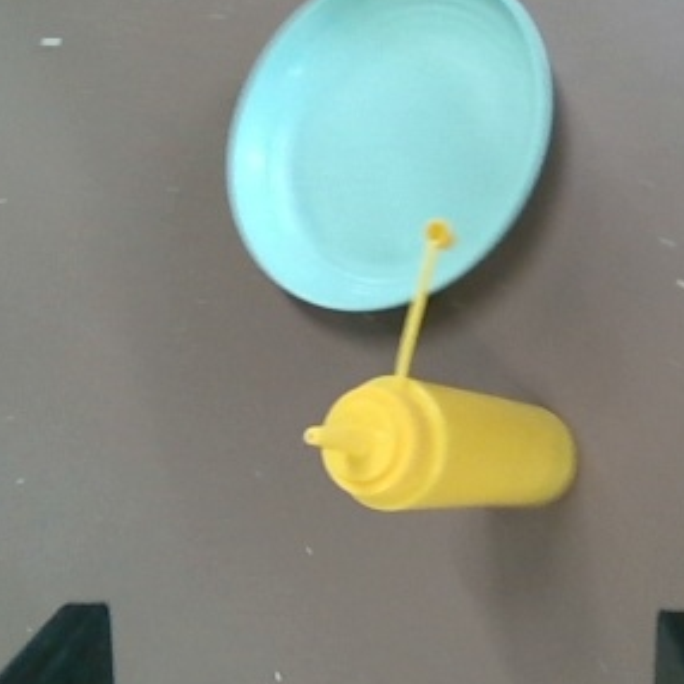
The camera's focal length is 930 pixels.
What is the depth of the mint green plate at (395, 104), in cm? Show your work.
Physical span ≈ 20.1 cm
Opposite edges: (259, 264), (519, 3)
Span in the image = sqrt((519 - 259)^2 + (264 - 3)^2) = 368 px
Depth = focal length * physical span / span in the image = 930 * 20.1 / 368 = 50.8 cm
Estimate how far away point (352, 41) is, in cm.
54.2
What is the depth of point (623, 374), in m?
0.439
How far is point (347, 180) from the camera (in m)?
0.529
